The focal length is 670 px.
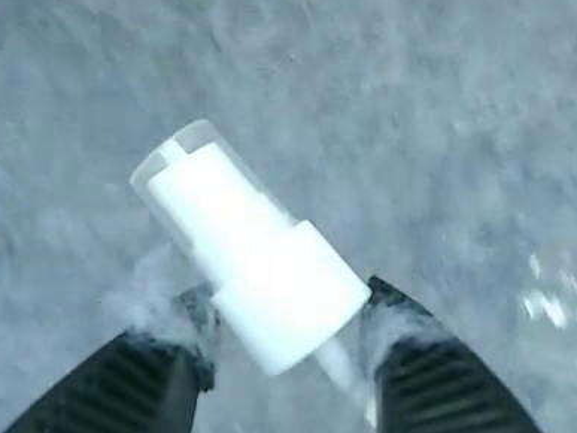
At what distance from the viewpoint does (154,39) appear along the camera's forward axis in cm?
17.7

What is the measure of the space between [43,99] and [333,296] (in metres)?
0.11

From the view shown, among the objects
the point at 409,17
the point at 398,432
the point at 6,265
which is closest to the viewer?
the point at 398,432

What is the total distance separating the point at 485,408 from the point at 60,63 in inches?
5.59

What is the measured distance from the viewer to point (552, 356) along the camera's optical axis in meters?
0.19

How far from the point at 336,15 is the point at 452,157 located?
0.05 m

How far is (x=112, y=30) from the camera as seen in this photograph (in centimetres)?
17.8

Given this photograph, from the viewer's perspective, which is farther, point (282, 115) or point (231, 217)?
point (282, 115)

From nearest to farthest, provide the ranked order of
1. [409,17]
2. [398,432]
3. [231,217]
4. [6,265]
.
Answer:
[398,432]
[231,217]
[409,17]
[6,265]

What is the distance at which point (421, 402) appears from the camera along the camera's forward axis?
9.8cm

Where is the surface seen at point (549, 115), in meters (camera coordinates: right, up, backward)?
(0.065, 0.025, -0.173)

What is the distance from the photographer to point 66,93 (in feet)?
0.60

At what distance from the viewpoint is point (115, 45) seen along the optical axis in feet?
0.59

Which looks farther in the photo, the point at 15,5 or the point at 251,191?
the point at 15,5

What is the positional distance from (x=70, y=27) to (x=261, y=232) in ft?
0.33

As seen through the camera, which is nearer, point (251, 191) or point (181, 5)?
point (251, 191)

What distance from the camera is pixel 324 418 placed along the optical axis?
0.667ft

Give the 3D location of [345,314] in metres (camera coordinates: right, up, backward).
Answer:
(0.009, -0.016, -0.114)

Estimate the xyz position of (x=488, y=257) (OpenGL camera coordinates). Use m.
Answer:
(0.053, -0.011, -0.185)

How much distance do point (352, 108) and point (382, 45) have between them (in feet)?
0.06

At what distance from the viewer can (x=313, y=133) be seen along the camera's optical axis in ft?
0.59

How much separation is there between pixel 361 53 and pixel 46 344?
128 millimetres

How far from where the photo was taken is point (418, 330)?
0.11 m
